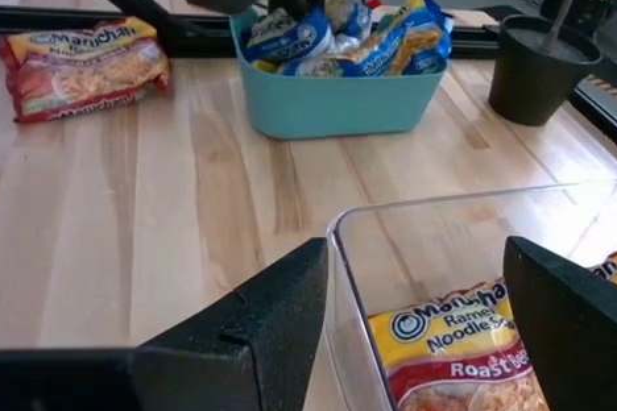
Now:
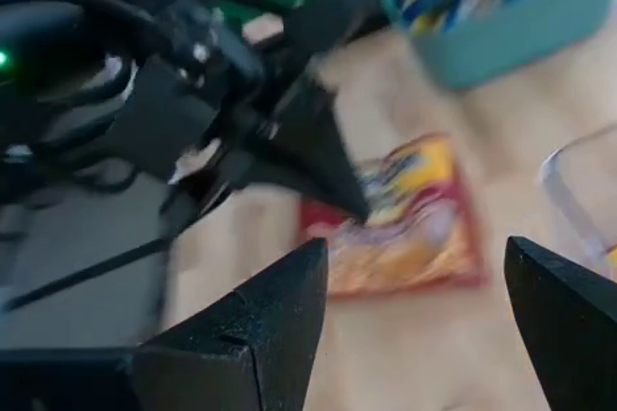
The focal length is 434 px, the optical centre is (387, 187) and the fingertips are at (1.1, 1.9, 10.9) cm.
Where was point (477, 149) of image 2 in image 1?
[275, 199]
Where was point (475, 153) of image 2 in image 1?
[272, 202]
